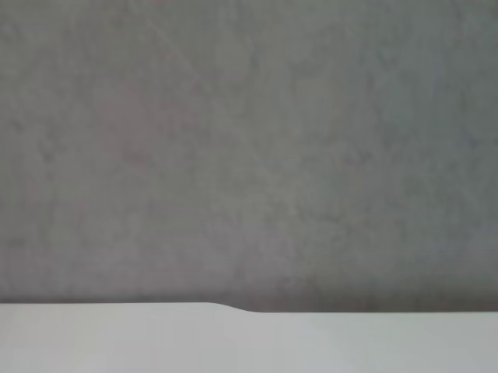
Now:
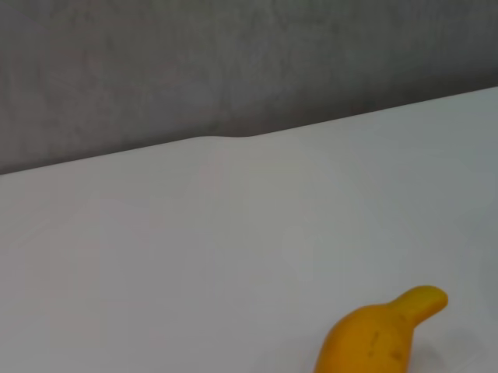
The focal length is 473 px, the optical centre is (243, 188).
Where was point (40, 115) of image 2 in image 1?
[67, 255]
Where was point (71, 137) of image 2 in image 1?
[88, 281]
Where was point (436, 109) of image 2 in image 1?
[434, 321]
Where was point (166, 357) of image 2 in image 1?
out of view
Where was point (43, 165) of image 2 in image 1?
[53, 303]
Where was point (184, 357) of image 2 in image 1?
out of view
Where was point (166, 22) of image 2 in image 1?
[202, 197]
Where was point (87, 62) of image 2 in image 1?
[125, 217]
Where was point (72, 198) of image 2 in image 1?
[73, 341]
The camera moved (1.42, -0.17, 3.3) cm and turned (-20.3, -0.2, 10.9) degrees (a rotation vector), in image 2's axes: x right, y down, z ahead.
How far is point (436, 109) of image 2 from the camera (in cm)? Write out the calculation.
Same point in image 1: (434, 321)
Lens distortion: small
Corrected for the turn = (434, 321) rotated by (20.3, 0.2, -10.9) degrees = (437, 113)
Disparity in y = 113 - 109 = 4 px, too small to triangulate
Depth ~ 51.2 cm
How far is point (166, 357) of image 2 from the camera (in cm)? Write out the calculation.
Same point in image 1: out of view, so can't triangulate
Depth ~ 29.8 cm
